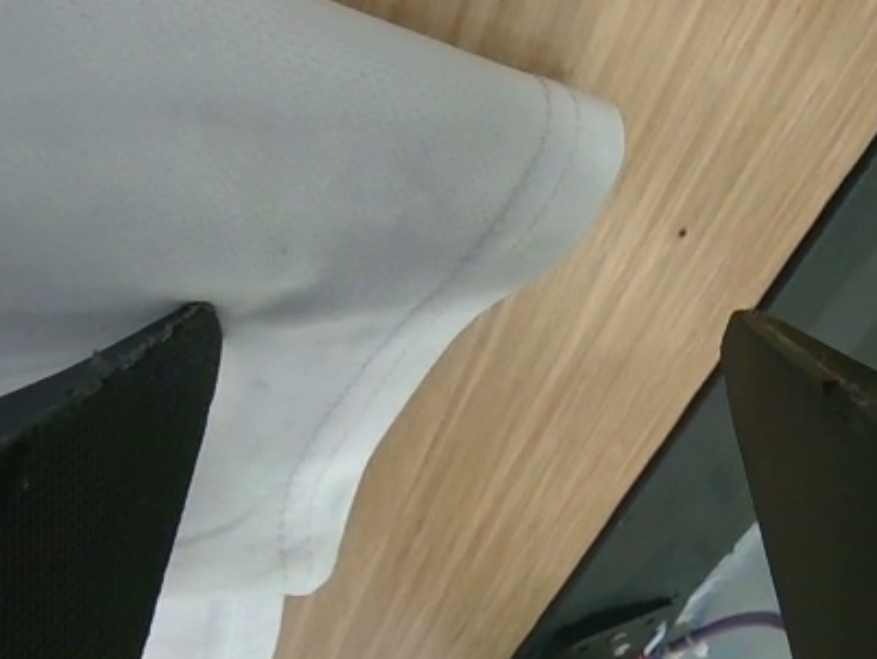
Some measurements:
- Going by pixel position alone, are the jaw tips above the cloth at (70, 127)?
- No.
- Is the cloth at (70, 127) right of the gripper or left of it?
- Left.
